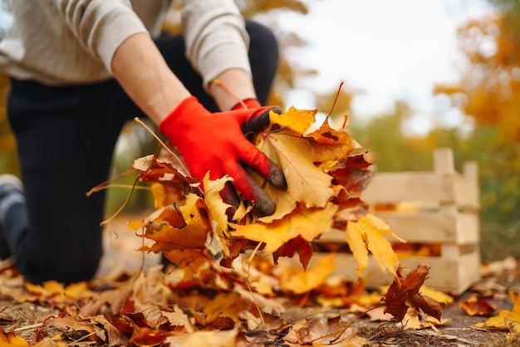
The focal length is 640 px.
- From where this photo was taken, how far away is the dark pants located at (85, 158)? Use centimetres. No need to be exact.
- 137 centimetres.
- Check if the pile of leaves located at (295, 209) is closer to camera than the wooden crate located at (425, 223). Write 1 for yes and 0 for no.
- 1
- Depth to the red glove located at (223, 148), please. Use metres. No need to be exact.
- 0.88 metres.
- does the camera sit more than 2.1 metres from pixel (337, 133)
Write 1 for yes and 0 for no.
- 0
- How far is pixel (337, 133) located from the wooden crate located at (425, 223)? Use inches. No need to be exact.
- 20 inches.
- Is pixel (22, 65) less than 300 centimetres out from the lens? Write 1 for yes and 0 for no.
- 1
